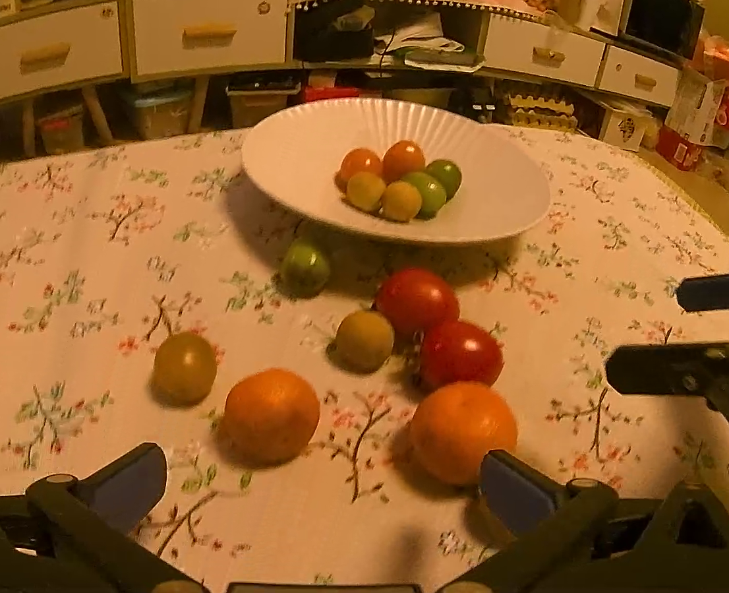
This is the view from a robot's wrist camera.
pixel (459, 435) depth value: 17.4 cm
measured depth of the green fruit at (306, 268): 25.6 cm
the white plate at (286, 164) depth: 32.6 cm
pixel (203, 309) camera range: 24.6 cm
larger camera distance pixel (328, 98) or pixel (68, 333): Pixel (328, 98)
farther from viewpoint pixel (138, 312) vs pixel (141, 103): Pixel (141, 103)
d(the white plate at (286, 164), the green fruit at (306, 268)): 10.6 cm
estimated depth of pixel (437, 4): 112.7 cm
